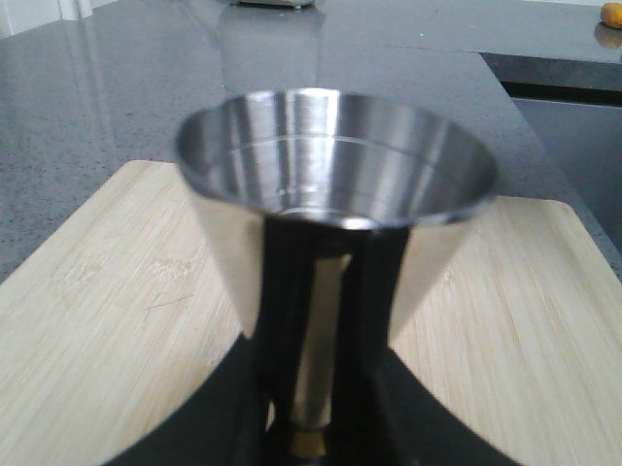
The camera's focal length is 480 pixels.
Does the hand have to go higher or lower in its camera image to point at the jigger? up
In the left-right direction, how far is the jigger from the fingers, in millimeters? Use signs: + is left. -5
